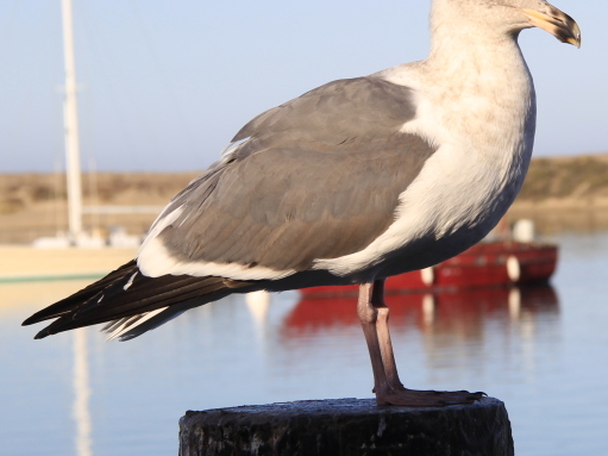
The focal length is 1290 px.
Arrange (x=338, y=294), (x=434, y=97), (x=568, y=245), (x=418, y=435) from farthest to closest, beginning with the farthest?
(x=568, y=245), (x=338, y=294), (x=434, y=97), (x=418, y=435)

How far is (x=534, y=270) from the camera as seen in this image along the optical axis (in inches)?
1649

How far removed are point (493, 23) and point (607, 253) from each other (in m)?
51.4

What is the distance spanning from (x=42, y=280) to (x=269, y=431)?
1797 inches

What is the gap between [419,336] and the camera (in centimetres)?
3030

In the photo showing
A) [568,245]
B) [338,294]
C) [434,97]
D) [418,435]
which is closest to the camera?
[418,435]

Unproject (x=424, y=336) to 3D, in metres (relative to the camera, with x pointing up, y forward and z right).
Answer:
(-2.56, 30.34, 2.84)

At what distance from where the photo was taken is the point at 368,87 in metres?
5.23

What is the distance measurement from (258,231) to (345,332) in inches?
1053

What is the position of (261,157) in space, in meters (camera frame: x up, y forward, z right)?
(0.29, 5.38, -0.18)

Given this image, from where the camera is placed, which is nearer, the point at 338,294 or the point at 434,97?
the point at 434,97

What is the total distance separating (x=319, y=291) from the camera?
41271mm

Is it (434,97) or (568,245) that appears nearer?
(434,97)

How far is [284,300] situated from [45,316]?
3860cm

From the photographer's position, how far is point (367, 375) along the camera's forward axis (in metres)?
22.7

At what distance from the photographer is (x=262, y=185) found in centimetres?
532

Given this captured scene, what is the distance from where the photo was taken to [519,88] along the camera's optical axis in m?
5.11

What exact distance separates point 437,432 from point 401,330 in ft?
90.1

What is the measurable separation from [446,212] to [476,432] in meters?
0.93

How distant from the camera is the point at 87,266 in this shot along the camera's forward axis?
1807 inches

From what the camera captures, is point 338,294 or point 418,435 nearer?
point 418,435

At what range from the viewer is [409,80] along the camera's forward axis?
5.31m

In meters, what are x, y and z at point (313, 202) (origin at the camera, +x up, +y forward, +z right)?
(0.10, 5.20, 0.04)
